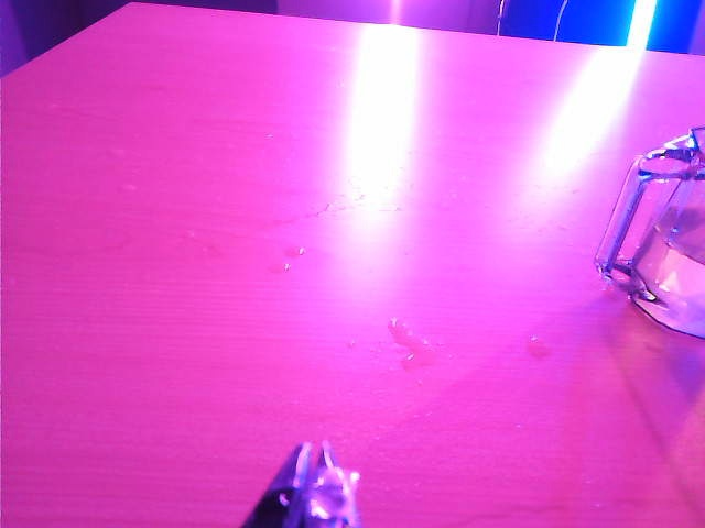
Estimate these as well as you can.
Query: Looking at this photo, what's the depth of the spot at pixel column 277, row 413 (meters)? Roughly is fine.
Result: 0.24 m.
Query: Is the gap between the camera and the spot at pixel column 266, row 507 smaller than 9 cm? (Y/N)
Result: N.
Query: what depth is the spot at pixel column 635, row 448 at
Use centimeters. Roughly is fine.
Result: 24 cm.
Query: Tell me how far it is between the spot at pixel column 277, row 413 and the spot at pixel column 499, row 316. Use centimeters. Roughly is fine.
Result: 14 cm.
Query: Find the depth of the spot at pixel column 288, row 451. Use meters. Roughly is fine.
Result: 0.22 m.
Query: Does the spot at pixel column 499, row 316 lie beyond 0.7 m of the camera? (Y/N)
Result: N.
